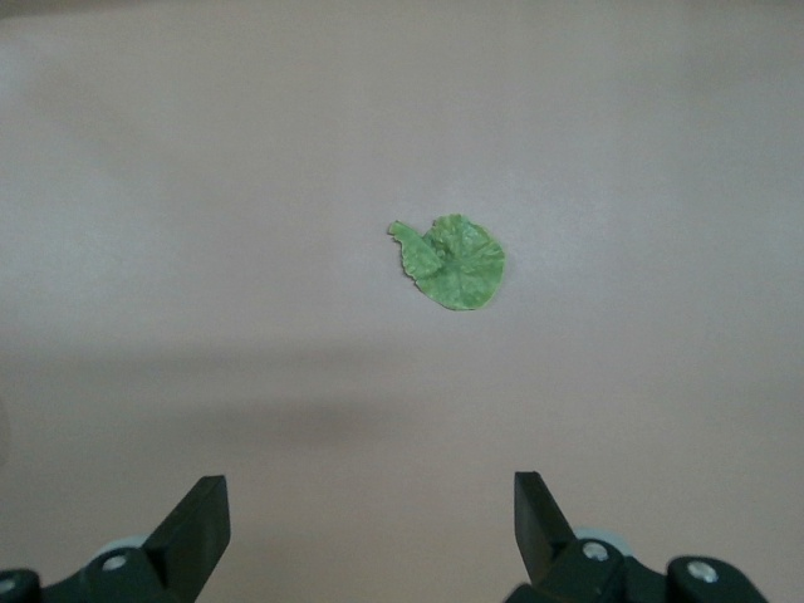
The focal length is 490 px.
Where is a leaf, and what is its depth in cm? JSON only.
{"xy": [456, 263], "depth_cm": 58.0}
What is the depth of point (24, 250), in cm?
58.6
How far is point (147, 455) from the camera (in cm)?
59.5
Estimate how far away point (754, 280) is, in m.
0.585
